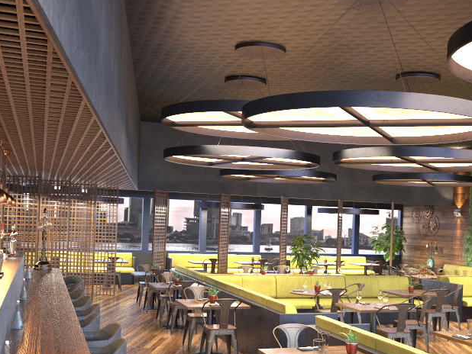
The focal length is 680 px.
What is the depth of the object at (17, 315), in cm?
491.5
